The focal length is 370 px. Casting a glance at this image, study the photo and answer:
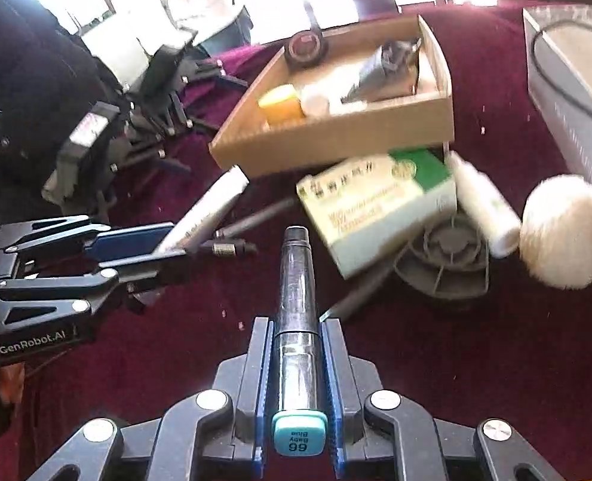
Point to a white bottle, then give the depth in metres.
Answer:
[484,207], 0.232 metres

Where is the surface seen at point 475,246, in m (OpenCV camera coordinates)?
(0.120, 0.004, 0.225)

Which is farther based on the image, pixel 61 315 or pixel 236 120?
pixel 236 120

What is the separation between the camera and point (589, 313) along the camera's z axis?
0.181 metres

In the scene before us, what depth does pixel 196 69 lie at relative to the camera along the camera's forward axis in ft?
1.651

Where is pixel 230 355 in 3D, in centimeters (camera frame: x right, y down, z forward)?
(-5.0, 8.8, 27.0)

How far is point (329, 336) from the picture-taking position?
106 millimetres

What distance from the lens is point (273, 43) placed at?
601mm

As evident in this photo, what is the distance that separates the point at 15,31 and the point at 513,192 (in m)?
0.787

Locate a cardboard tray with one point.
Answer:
(335, 135)

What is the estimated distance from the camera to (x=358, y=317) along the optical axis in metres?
0.251

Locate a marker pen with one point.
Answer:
(296, 272)

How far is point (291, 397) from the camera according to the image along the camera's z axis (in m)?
0.087

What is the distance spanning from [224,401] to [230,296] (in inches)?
9.20

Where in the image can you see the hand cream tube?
[209,207]

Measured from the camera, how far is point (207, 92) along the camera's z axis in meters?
0.558

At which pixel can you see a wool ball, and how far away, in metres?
[565, 230], 0.170 metres

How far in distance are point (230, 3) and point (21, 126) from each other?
27.81 inches

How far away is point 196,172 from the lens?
0.440m

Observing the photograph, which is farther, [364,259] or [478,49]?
[478,49]

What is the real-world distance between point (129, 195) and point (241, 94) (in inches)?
9.05

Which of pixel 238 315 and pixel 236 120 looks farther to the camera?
pixel 236 120
